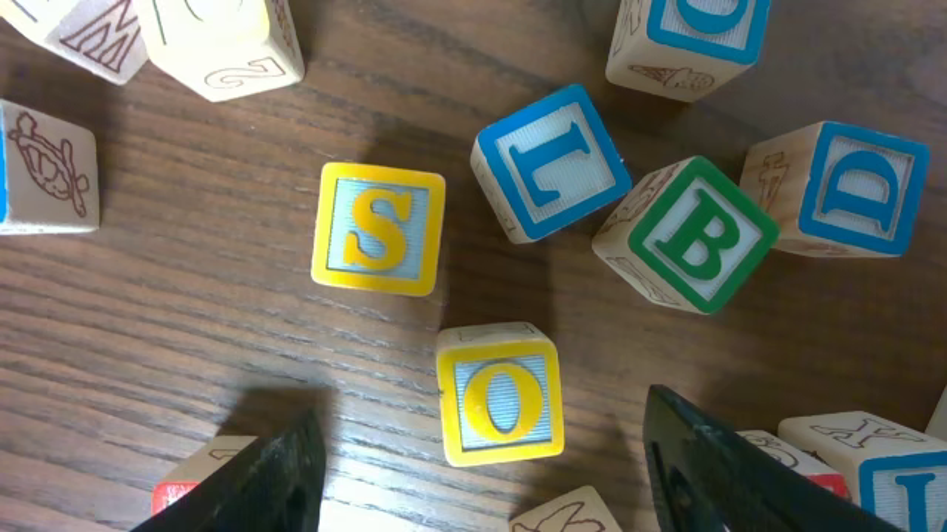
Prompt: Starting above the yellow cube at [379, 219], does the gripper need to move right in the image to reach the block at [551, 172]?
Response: yes

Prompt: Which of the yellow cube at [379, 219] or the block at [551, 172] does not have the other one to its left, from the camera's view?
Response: the yellow cube

